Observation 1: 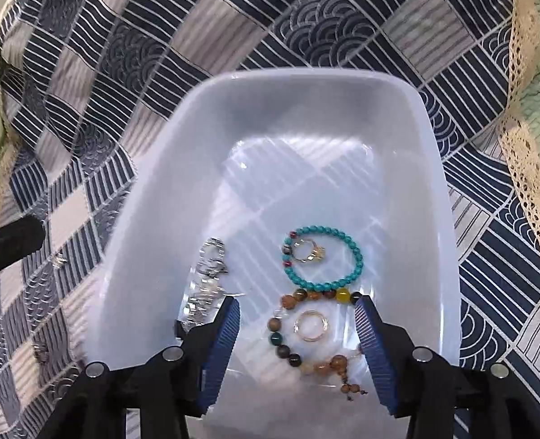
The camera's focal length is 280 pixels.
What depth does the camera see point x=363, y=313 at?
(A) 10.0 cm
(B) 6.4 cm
(A) 10.0 cm
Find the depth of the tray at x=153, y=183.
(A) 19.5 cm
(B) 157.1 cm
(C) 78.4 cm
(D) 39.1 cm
(A) 19.5 cm
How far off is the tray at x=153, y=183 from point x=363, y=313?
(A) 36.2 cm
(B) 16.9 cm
(B) 16.9 cm
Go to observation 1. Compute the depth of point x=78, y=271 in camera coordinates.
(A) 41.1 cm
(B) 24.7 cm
(B) 24.7 cm
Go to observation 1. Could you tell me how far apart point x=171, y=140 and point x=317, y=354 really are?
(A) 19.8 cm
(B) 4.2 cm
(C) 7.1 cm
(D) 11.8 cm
(A) 19.8 cm
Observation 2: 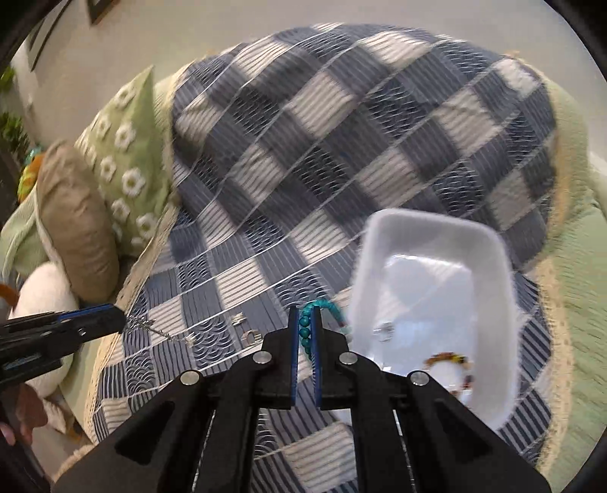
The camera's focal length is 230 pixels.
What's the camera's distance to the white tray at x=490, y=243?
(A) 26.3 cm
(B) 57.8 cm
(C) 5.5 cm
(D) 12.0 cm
(A) 26.3 cm
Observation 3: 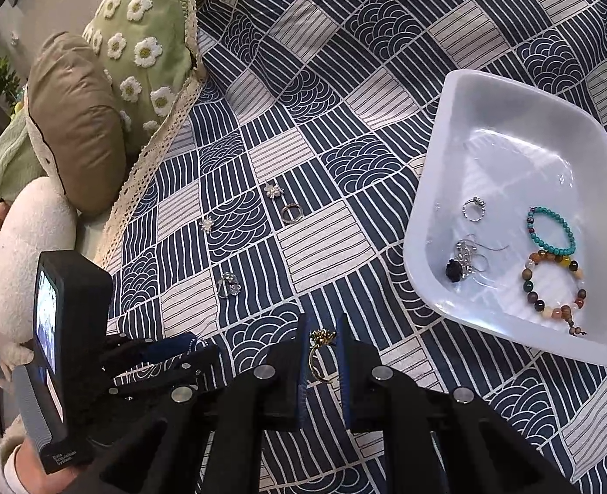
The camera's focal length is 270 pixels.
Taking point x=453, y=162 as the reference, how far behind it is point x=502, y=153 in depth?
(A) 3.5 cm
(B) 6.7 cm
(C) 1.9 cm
(A) 3.5 cm
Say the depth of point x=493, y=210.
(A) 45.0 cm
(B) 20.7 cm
(B) 20.7 cm
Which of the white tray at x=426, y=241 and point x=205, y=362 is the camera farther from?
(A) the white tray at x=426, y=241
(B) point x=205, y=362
(B) point x=205, y=362
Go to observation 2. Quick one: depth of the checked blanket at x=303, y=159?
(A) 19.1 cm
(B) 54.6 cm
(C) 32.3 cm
(C) 32.3 cm
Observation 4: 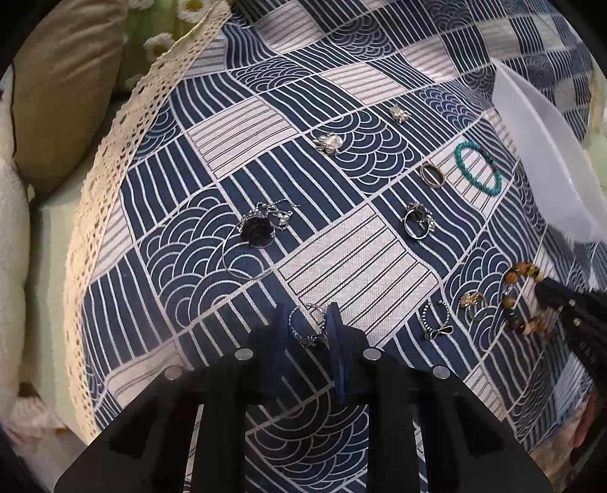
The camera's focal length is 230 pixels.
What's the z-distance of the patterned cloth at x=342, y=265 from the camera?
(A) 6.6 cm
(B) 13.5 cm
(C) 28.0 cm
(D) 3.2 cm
(B) 13.5 cm
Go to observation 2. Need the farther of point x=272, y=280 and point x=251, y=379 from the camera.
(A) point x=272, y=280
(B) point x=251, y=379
(A) point x=272, y=280
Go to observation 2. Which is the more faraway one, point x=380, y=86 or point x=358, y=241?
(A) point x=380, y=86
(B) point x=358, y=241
(B) point x=358, y=241
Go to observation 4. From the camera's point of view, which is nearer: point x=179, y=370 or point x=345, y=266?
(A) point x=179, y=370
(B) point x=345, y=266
(A) point x=179, y=370
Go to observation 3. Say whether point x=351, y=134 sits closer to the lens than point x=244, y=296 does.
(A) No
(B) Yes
(A) No
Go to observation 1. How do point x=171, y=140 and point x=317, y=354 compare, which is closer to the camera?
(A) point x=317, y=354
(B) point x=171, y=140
(A) point x=317, y=354
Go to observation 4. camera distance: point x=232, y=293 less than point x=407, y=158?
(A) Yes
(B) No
(A) Yes
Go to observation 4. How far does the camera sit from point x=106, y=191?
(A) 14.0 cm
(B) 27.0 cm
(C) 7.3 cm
(A) 14.0 cm
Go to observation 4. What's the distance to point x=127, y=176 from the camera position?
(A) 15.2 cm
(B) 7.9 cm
(A) 15.2 cm
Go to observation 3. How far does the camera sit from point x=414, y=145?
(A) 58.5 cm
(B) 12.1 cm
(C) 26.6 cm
(C) 26.6 cm
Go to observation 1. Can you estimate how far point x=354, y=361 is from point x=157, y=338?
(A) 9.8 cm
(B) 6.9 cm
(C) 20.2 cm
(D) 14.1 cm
(D) 14.1 cm
